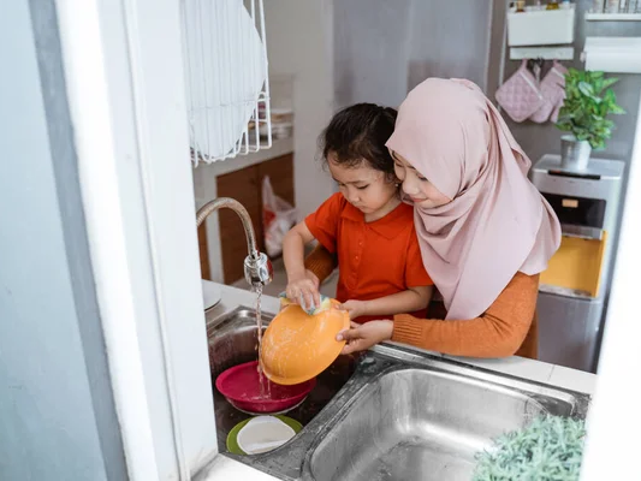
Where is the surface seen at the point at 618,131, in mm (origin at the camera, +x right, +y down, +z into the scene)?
(1295, -472, 2430)

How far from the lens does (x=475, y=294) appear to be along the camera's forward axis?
1093 millimetres

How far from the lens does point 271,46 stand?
9.73 feet

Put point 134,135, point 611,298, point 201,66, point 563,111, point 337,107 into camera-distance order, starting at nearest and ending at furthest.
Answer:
1. point 611,298
2. point 134,135
3. point 201,66
4. point 563,111
5. point 337,107

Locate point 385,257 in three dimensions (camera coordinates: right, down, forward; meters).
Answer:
(0.15, 0.04, 1.33)

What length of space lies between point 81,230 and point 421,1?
8.09ft

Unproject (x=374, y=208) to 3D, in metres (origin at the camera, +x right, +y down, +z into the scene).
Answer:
(0.12, -0.07, 1.28)

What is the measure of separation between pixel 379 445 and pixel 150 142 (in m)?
0.71

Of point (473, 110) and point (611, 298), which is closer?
point (611, 298)

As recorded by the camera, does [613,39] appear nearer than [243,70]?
No

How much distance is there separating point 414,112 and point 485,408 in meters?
0.57

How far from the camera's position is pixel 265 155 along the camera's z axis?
2.94m

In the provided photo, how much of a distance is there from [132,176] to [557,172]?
1925mm

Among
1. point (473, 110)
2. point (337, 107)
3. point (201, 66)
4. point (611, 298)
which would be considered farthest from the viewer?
point (337, 107)

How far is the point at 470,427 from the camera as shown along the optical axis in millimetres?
1028

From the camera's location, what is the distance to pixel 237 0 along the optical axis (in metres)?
0.96

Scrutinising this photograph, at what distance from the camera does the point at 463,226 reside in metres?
1.15

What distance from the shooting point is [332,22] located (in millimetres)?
2679

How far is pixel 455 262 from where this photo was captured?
3.82 feet

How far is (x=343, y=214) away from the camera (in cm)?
140

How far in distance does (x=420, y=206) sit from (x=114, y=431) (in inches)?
28.8

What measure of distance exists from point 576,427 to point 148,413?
475 mm

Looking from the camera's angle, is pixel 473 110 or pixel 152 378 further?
pixel 473 110
